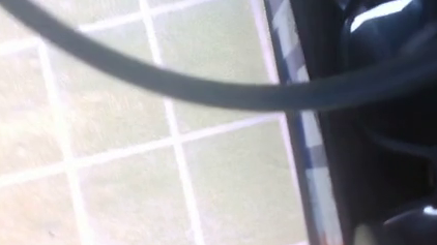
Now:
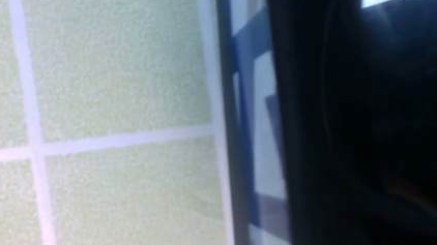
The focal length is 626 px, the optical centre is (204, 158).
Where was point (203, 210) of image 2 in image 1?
[276, 165]
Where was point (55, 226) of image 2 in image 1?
[191, 182]
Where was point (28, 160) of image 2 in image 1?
[172, 146]
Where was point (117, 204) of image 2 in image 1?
[225, 166]
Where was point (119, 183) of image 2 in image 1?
[225, 153]
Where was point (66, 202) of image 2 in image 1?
[196, 167]
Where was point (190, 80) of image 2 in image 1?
[260, 88]
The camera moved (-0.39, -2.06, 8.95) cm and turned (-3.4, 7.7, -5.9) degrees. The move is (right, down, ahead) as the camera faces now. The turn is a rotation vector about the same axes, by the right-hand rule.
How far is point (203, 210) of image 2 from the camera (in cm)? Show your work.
In image 1: (276, 165)
Lens distortion: small
Without the rotation = (276, 165) rotated by (3.4, -7.7, 5.9) degrees = (193, 131)
Shift in y = 131 − 210 = -79 px
Pixels from centre = 131 − 158 = -27 px
Depth = (focal length × move down − pixels from centre × move ahead) ÷ shift = (626 × (-2.06) − (-27) × 8.95) ÷ (-79) = (-1289.56 − (-241.65)) ÷ (-79) = -1047.91 ÷ (-79) = 13.3 cm
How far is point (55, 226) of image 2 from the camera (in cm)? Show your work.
In image 1: (191, 182)
Lens distortion: small
Without the rotation = (191, 182) rotated by (3.4, -7.7, 5.9) degrees = (106, 139)
Shift in y = 139 − 226 = -87 px
Pixels from centre = 139 − 158 = -19 px
Depth = (focal length × move down − pixels from centre × move ahead) ÷ shift = (626 × (-2.06) − (-19) × 8.95) ÷ (-87) = (-1289.56 − (-170.05)) ÷ (-87) = -1119.51 ÷ (-87) = 12.9 cm
